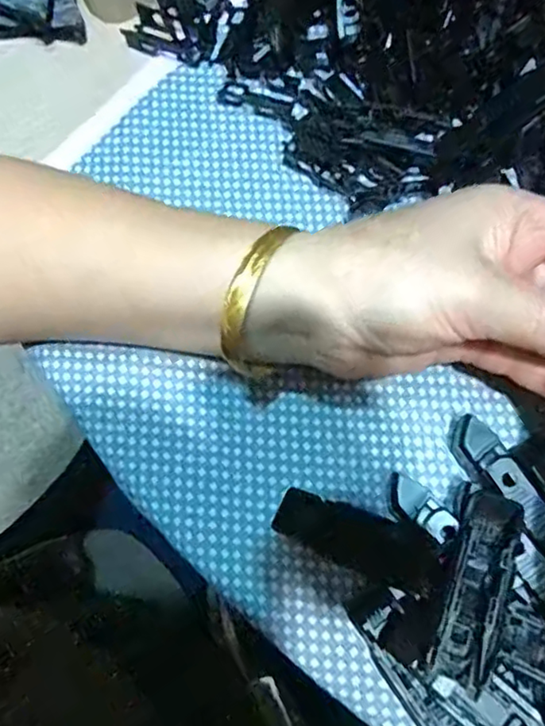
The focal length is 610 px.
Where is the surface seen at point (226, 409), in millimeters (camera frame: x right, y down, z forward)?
(-19, 20, 265)

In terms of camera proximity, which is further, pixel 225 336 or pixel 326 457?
pixel 326 457

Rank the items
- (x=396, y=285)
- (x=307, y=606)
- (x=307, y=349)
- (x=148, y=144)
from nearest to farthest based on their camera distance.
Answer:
(x=396, y=285)
(x=307, y=349)
(x=307, y=606)
(x=148, y=144)

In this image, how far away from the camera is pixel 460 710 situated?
0.200 meters

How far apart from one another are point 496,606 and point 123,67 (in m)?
0.305

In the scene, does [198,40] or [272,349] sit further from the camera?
[198,40]

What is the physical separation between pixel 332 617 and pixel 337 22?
26.6 cm

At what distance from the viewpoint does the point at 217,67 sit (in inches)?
12.57

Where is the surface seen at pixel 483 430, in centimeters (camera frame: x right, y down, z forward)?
(8.4, 2.7, 23.5)

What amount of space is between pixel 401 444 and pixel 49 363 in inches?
6.31

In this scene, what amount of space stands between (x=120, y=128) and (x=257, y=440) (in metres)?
0.172

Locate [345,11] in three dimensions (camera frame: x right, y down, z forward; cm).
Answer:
(3.5, -16.3, 28.7)

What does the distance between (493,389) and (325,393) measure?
7.3 cm

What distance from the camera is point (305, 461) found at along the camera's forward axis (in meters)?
0.255

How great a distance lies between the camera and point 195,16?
1.068 feet

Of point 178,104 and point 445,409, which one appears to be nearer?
point 445,409

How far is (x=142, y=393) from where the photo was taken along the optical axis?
272 millimetres

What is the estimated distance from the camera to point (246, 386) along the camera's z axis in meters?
0.267

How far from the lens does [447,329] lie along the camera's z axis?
182 mm

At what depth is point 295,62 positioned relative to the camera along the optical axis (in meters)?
0.305

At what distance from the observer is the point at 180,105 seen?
314 mm

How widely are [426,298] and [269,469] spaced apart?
11.0 cm

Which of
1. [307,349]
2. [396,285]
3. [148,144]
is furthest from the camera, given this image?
[148,144]
